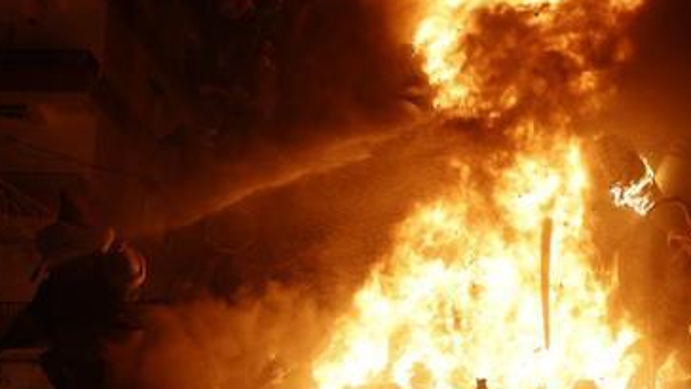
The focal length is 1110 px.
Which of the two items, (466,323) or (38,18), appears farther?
(38,18)

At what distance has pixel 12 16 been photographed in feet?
103

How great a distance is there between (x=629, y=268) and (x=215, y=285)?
6568 mm

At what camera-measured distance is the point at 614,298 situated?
17.5 meters

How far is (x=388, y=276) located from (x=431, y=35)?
4.12 metres

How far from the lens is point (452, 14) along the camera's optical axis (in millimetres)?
18522

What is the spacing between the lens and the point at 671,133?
710 inches

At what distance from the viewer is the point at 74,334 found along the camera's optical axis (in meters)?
13.8

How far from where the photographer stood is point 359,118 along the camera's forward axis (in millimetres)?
18433

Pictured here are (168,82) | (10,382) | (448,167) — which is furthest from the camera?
(168,82)

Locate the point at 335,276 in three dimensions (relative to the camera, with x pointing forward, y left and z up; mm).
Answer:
(17574, 144, -1282)

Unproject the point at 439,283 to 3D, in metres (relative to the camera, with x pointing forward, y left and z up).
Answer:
(17.90, -1.53, -1.45)

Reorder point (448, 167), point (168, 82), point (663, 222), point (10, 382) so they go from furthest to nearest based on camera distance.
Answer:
1. point (168, 82)
2. point (10, 382)
3. point (448, 167)
4. point (663, 222)

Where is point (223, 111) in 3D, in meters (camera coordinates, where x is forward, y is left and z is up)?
(18.87, 2.01, 1.40)

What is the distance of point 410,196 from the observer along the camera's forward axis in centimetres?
1822

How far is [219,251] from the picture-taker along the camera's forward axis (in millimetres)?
16971

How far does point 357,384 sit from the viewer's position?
17000 millimetres

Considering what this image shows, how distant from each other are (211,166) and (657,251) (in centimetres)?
739

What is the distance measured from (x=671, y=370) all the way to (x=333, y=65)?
7.48 meters

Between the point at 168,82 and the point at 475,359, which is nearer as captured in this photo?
the point at 475,359

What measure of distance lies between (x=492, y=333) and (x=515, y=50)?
15.2 feet

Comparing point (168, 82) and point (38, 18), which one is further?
point (168, 82)

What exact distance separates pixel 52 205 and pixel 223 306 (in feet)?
47.9
